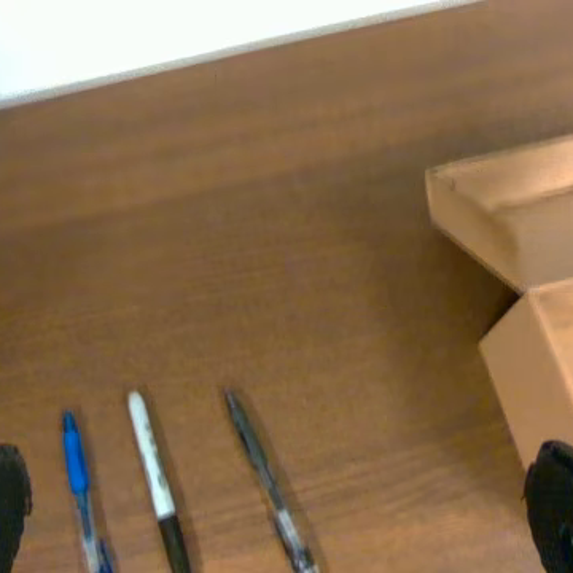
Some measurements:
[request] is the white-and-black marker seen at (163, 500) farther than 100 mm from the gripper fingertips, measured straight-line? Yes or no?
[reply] yes
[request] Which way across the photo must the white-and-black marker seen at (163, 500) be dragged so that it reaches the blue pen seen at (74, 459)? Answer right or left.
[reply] left
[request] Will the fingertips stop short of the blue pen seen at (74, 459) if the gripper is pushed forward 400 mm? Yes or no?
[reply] no
